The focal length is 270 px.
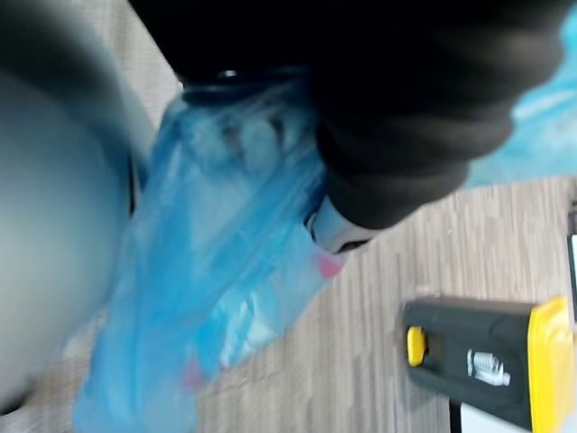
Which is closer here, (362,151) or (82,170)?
(362,151)

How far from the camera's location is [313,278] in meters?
0.147

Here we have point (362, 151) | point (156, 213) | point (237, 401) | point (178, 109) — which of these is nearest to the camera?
point (362, 151)

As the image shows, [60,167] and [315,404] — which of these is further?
[315,404]

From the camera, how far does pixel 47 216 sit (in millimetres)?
104

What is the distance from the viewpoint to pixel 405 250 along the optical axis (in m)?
1.058

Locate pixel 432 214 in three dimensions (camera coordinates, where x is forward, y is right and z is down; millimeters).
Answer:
(1201, 586, -42)

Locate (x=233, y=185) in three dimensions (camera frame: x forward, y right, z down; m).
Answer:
(0.086, -0.020, -0.012)

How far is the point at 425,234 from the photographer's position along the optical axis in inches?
45.39

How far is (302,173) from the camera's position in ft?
0.263

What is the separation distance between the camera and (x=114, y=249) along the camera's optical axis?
0.128 m

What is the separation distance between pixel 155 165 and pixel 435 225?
130.7 cm

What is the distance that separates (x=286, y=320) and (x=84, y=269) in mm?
108

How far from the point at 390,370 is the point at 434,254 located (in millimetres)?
512

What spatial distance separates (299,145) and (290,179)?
0.011 meters

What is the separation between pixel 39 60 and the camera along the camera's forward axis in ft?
0.329

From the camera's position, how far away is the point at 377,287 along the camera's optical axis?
948 mm

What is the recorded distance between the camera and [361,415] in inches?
33.74

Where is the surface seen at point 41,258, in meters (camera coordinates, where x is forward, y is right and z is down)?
(0.104, -0.099, 0.013)

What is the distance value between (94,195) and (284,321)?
11.9 centimetres

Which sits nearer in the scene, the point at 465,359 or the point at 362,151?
the point at 362,151

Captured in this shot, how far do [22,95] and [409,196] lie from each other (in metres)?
0.134

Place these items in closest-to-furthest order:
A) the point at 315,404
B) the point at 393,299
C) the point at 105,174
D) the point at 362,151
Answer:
the point at 362,151
the point at 105,174
the point at 315,404
the point at 393,299
